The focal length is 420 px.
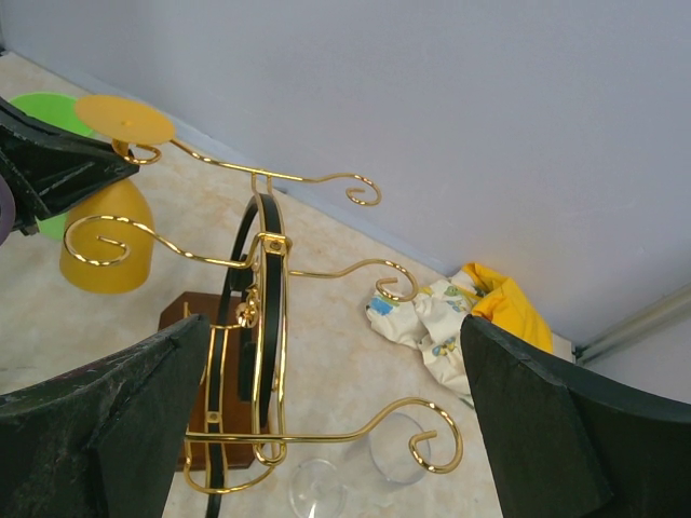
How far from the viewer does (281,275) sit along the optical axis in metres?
0.277

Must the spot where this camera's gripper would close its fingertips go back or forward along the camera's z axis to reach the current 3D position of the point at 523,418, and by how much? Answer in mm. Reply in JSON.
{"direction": "back", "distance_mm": 50}

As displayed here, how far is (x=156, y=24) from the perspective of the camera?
2.059ft

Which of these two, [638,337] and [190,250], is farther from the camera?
[638,337]

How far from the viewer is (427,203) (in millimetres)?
702

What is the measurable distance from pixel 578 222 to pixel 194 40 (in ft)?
2.106

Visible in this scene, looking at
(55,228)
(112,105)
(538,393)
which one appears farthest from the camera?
(55,228)

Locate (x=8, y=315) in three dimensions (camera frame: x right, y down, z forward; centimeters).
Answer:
(-37.6, 5.9, 46.6)

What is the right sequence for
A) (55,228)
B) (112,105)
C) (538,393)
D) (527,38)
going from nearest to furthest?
(538,393)
(112,105)
(527,38)
(55,228)

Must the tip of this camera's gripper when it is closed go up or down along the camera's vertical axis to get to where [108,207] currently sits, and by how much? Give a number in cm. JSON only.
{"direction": "up", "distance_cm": 6.8}

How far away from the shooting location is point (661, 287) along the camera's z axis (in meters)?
0.674

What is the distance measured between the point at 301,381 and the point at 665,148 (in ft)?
1.816

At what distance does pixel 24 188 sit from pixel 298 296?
14.69 inches

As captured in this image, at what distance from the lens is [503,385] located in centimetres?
11.1

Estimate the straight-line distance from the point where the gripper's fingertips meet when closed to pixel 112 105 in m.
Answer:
0.315

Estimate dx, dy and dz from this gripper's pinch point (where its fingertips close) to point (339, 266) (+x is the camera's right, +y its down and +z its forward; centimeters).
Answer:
(-0.6, -1.5, 53.7)

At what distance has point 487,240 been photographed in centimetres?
71.4

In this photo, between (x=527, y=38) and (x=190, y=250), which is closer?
(x=527, y=38)

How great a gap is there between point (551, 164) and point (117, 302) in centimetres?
60.7

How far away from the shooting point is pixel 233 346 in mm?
517

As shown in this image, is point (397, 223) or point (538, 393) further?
point (397, 223)

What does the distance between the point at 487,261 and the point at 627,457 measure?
0.714 meters

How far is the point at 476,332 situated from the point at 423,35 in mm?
508

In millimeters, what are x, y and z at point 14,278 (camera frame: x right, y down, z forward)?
(-389, 19, 491)

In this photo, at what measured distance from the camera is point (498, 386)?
11.4cm

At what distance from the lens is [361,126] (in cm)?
64.5

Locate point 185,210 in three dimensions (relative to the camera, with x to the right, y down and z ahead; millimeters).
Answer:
(-242, -78, 638)
